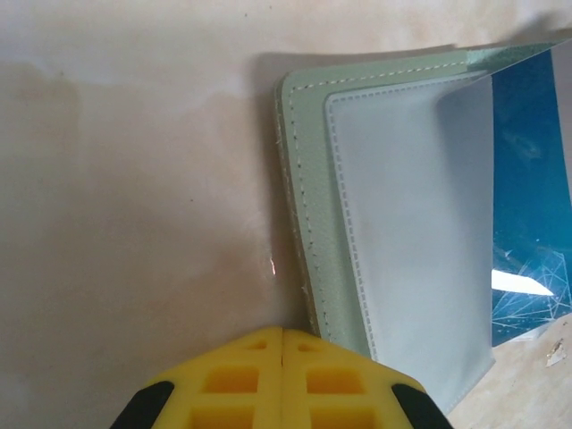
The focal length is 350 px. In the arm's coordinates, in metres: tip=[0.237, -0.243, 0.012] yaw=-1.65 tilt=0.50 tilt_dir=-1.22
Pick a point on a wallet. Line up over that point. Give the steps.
Wallet: pixel (390, 197)
Where the gripper would land: (281, 343)
Offset right in the image ≈ 0.024 m
Offset up in the image ≈ 0.040 m
Image right, in the arm's axes = (cos(yaw), sin(yaw)) = (cos(-1.65), sin(-1.65)) = (-0.079, -0.997)
Image up, in the arm's axes = (-sin(yaw), cos(yaw)) = (0.997, -0.079)
Move = offset right × image right + offset up × image up = 0.024 × (-0.079, -0.997) + 0.040 × (0.997, -0.079) = (0.038, -0.027) m
Goal = tip + move = (0.237, -0.243) + (0.038, -0.027) = (0.275, -0.270) m
Distance to move = √(0.038² + (-0.027)²) = 0.047 m
Lined up before moving (within 0.02 m)? 0.047 ≥ 0.02, so no
